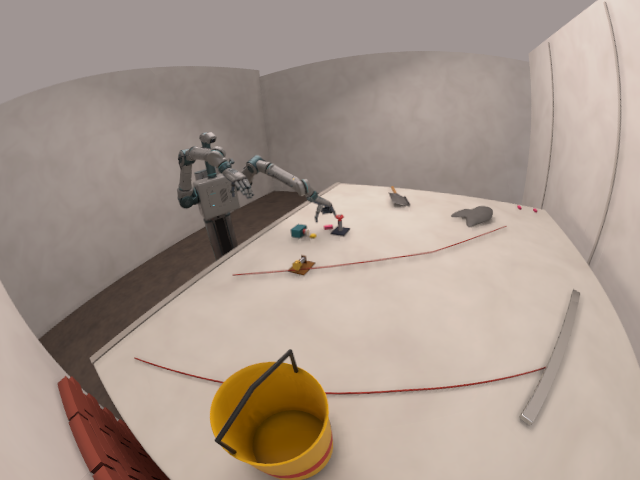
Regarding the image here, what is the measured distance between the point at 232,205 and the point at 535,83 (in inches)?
129.05

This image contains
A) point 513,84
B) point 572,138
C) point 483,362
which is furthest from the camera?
point 513,84

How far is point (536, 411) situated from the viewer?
31.8 centimetres

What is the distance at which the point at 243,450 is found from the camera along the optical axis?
1.081 feet

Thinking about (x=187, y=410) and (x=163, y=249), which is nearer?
(x=187, y=410)

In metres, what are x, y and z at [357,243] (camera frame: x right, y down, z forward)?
(0.186, 0.017, 1.196)

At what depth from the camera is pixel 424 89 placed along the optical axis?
9.465ft

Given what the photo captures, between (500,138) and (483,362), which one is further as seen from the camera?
(500,138)

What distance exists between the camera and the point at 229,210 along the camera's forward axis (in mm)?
1518

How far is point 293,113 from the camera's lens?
405.4 cm

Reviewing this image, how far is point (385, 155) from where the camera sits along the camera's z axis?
3675 mm

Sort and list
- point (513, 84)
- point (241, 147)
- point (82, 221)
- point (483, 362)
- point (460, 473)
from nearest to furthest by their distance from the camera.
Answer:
point (460, 473)
point (483, 362)
point (82, 221)
point (513, 84)
point (241, 147)

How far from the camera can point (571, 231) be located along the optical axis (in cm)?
112.1

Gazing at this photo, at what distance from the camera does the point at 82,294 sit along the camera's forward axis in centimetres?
191.5

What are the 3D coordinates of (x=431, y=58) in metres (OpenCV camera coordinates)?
(1.620, -2.637, 2.590)

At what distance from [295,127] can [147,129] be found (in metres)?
2.60

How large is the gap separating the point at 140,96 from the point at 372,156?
11.884 ft

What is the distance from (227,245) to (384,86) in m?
3.24

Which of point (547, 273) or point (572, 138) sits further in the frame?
point (572, 138)

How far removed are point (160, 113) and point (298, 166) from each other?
2702 mm

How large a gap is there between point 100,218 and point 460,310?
3464mm

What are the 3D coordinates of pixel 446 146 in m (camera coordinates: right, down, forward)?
(1.900, -1.404, 3.137)

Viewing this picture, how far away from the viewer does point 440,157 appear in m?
3.26
